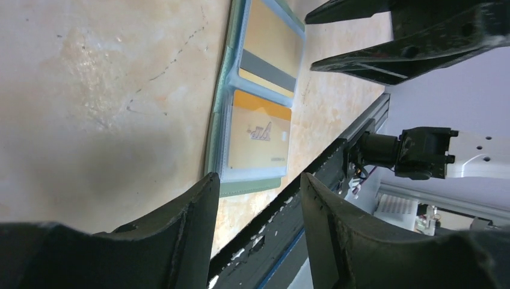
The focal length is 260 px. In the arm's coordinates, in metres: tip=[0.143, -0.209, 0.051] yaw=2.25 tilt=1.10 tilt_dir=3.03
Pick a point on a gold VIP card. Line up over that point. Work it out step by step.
Gold VIP card: pixel (271, 54)
Spot straight below the gripper: (209, 166)
Gap right in the image ≈ 0.065 m
Gap up in the image ≈ 0.079 m
Image right, in the arm's axes = (cos(yaw), sin(yaw)) = (cos(2.25), sin(2.25)) = (-0.628, 0.778)
Image up, in the arm's axes = (-sin(yaw), cos(yaw)) = (-0.778, -0.628)
Move = gap right * image right + gap up * image up = 0.065 * (-0.628, 0.778) + 0.079 * (-0.778, -0.628) = (-0.102, 0.001) m
Goal = tip + move = (0.143, -0.209) + (-0.102, 0.001) = (0.041, -0.208) m
Distance to move = sqrt((-0.102)^2 + 0.001^2) = 0.102 m
Lined up already (within 0.02 m)? 0.102 >= 0.02, so no
